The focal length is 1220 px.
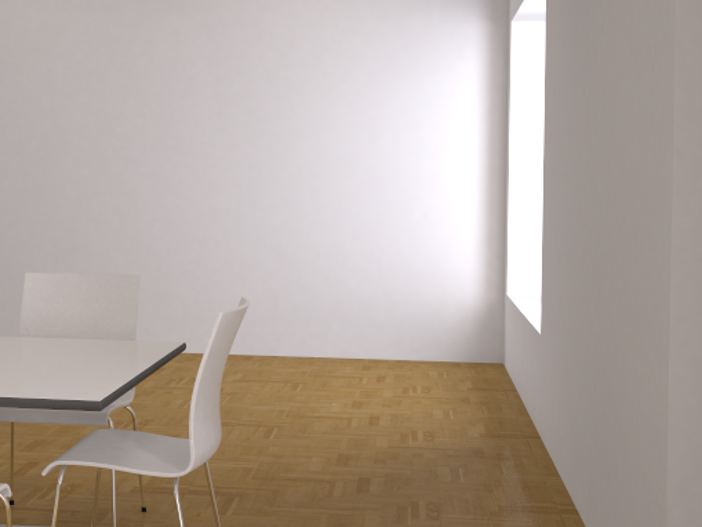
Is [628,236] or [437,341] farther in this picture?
[437,341]

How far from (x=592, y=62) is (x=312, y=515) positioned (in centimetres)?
205

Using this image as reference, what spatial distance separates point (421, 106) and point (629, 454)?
543 centimetres

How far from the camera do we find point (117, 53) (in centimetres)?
912

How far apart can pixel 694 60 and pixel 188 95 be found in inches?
246

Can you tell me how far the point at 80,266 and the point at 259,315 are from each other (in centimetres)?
143

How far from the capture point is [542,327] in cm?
645

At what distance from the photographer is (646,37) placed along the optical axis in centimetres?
367

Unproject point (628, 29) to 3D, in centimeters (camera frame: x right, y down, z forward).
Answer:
(87, -74, 397)

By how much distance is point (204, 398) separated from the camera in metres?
3.58

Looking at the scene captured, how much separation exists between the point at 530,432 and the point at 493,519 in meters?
1.77

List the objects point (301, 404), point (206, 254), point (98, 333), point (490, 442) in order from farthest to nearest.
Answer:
point (206, 254) → point (301, 404) → point (490, 442) → point (98, 333)

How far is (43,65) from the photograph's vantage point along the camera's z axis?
30.0ft

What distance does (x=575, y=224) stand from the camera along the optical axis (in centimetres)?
519

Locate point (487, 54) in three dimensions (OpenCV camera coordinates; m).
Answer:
(0.98, -1.52, 8.98)

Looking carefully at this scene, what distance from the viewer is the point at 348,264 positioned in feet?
30.0

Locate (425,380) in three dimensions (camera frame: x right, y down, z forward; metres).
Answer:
(0.48, 0.77, 8.26)

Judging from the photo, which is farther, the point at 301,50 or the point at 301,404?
the point at 301,50

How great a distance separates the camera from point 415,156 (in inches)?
357

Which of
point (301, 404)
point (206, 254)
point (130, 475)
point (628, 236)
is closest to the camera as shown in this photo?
point (628, 236)

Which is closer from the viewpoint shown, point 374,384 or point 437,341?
point 374,384

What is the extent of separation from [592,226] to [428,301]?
14.5ft

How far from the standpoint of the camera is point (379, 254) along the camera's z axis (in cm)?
911
